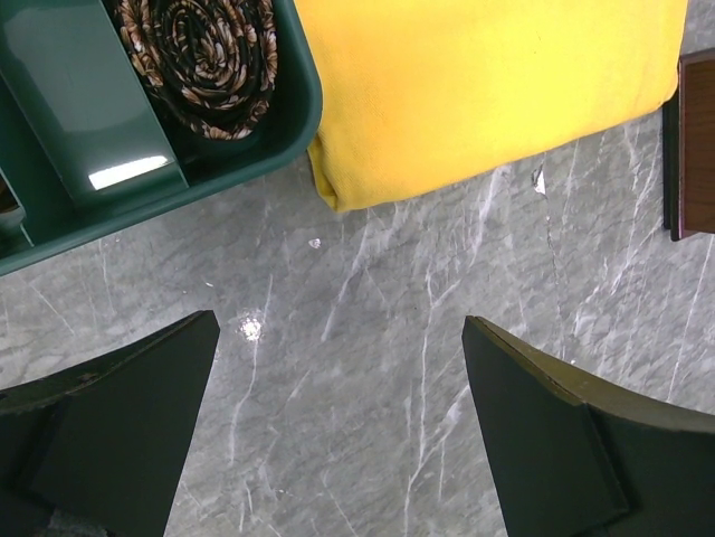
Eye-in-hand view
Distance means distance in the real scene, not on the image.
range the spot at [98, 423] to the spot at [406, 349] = 0.253 meters
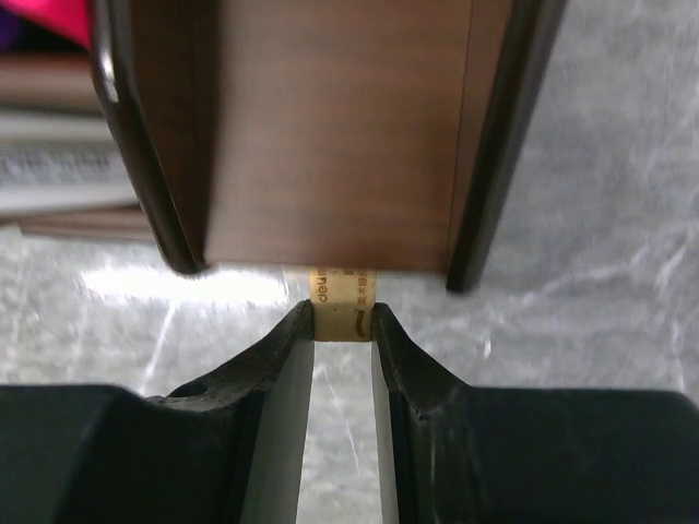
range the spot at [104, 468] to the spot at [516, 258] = 0.194 meters
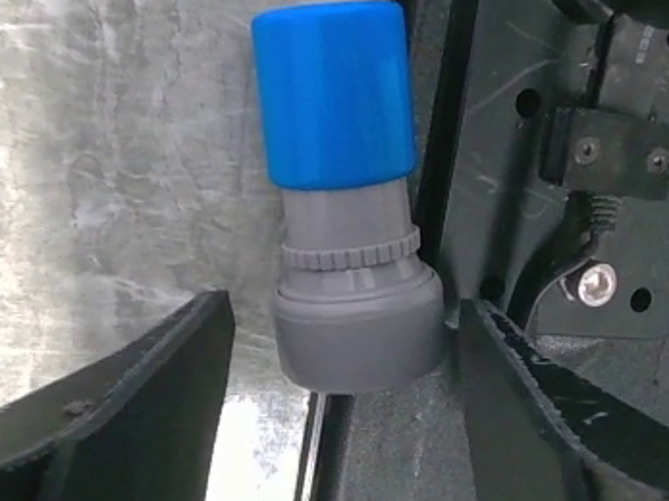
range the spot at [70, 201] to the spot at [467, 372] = 0.079 meters
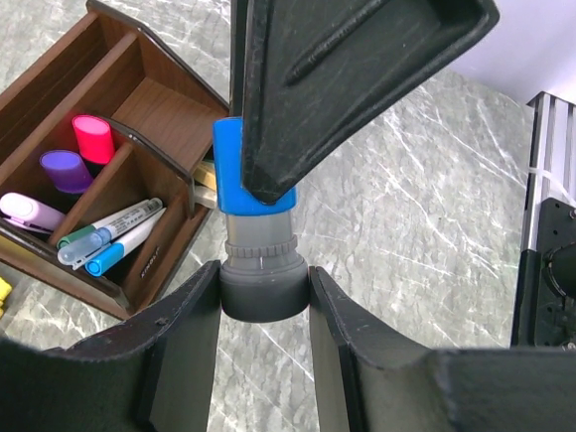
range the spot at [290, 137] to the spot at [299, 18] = 0.031 meters
